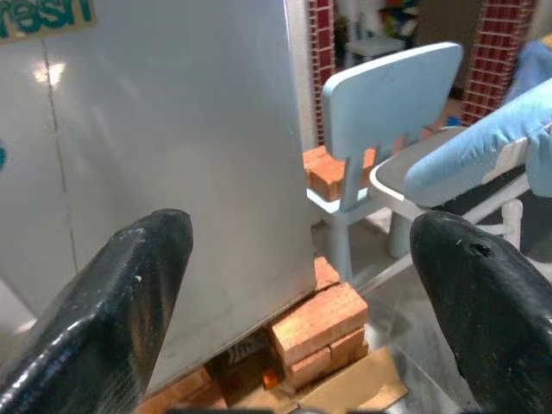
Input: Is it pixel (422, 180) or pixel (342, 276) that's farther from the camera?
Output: I'd go with pixel (342, 276).
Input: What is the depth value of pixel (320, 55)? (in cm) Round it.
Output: Maybe 95cm.
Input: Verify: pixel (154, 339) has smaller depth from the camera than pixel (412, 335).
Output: Yes.
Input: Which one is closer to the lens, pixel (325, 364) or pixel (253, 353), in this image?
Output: That's pixel (325, 364).
